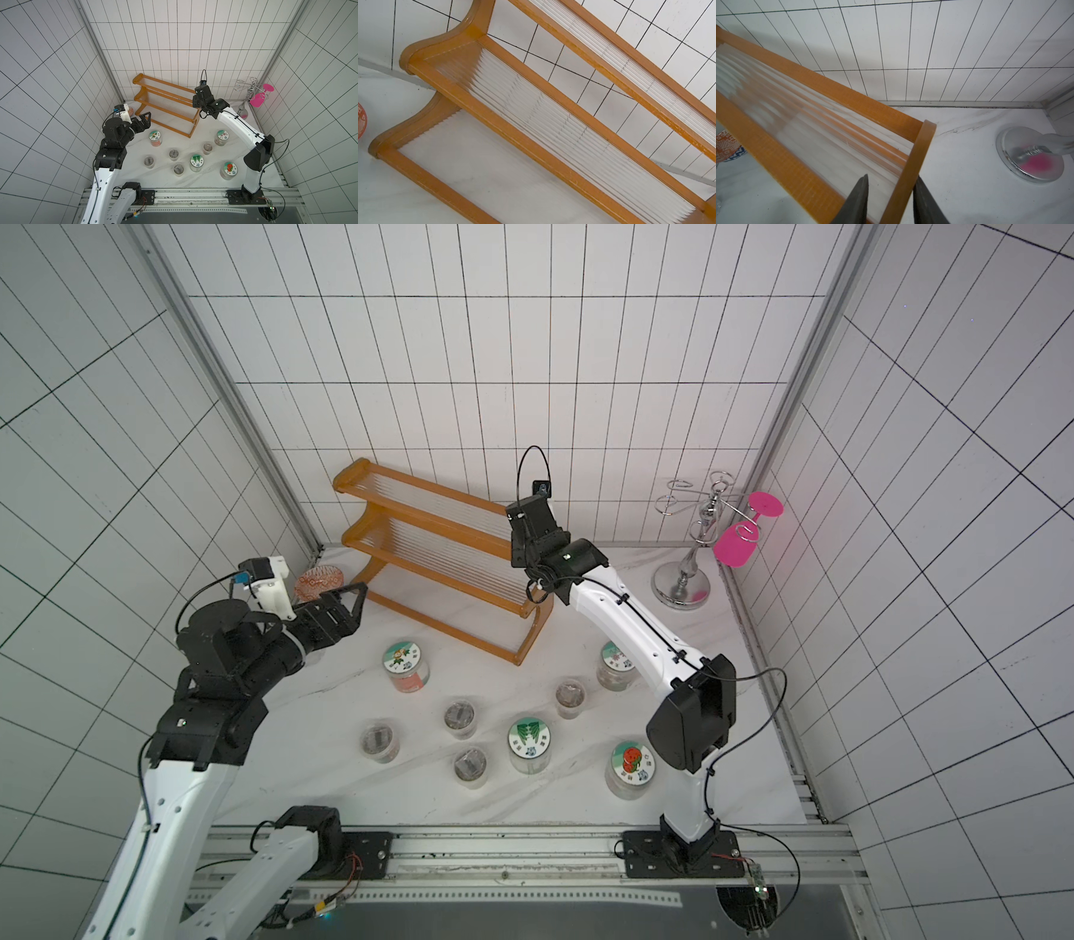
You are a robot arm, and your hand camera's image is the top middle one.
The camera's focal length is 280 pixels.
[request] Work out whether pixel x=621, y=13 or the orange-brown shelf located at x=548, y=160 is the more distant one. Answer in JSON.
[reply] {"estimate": "pixel x=621, y=13"}
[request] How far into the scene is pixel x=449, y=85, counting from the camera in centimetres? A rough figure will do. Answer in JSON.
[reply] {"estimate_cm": 38}
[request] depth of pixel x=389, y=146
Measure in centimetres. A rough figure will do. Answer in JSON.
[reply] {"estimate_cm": 49}
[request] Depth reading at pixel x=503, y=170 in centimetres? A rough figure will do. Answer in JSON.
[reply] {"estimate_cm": 54}
